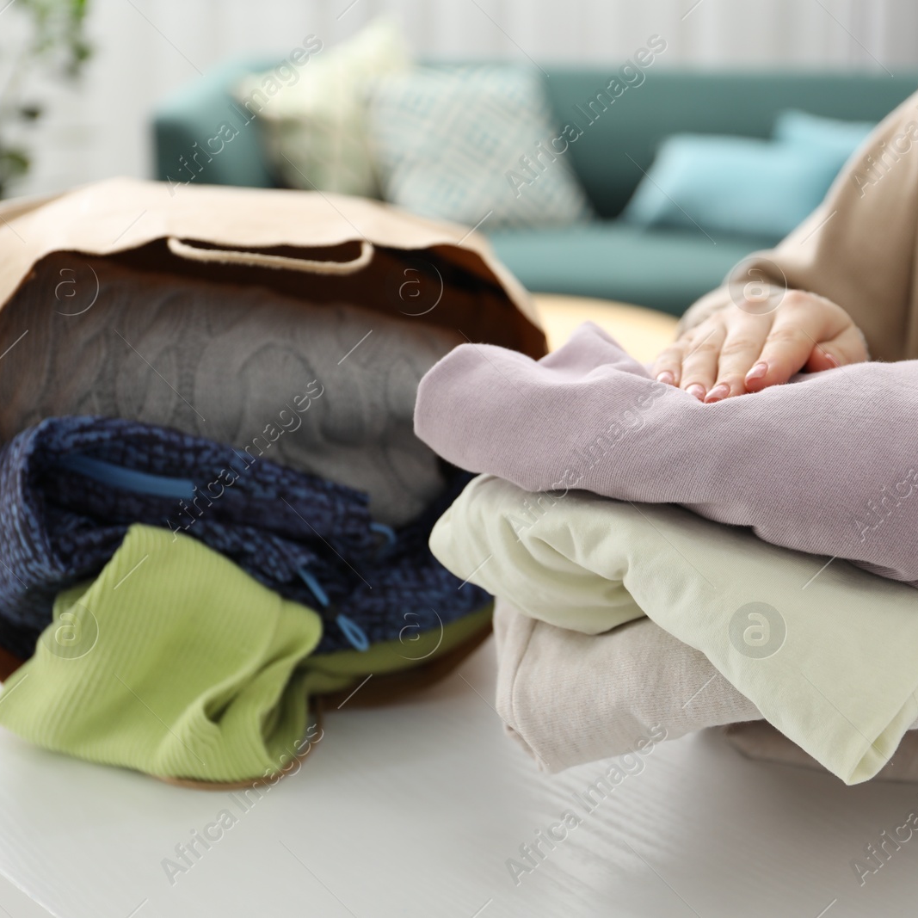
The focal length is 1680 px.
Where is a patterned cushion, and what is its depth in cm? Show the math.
Pixel: (472, 149)
Endpoints: (370, 105), (585, 195)
Size in pixels = √((585 - 370)² + (195 - 105)²) = 233 px
True size ≈ 39.9 cm
Depth = focal length × true size / size in pixels = 1680 × 39.9 / 233 = 287.7 cm
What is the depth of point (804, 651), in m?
1.036
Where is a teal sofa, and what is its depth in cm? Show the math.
Pixel: (593, 164)
Endpoints: (158, 164), (885, 114)
Size in pixels = √((885 - 158)² + (164 - 114)²) = 729 px
True size ≈ 129.3 cm
Depth = focal length × true size / size in pixels = 1680 × 129.3 / 729 = 298.0 cm
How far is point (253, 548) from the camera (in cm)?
118.2
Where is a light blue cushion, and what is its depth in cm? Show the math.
Pixel: (744, 176)
Endpoints: (620, 215), (871, 126)
Size in pixels = √((871 - 620)² + (215 - 126)²) = 266 px
True size ≈ 46.7 cm
Depth = focal length × true size / size in pixels = 1680 × 46.7 / 266 = 294.9 cm
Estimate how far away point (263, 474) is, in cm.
118.2
